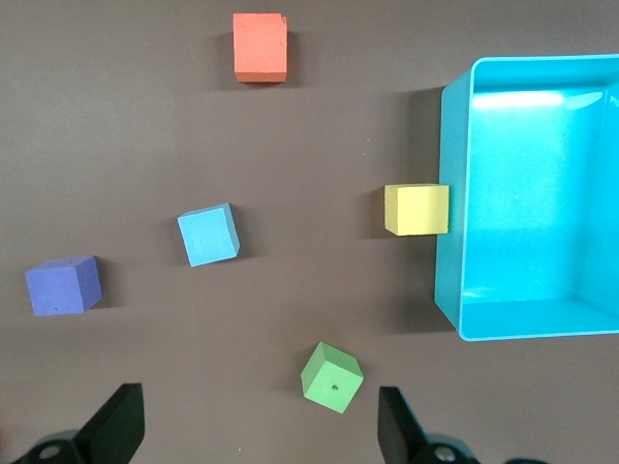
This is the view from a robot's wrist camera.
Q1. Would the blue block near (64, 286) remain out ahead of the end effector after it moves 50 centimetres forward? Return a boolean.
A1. false

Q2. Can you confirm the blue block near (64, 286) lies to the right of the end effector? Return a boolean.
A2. false

